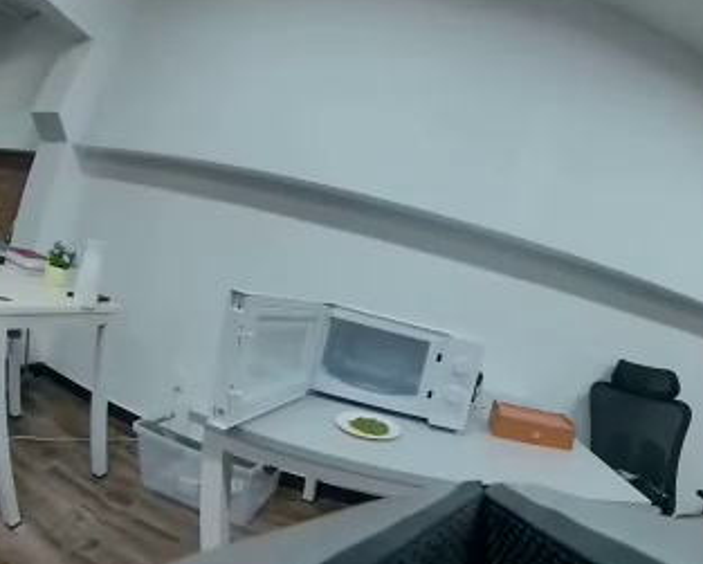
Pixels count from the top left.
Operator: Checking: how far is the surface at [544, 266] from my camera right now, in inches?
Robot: 58.1 in.
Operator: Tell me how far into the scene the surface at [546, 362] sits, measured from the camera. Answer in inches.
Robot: 56.0 in.
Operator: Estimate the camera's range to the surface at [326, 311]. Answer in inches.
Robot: 36.7 in.
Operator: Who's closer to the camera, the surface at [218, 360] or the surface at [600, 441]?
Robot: The surface at [218, 360].
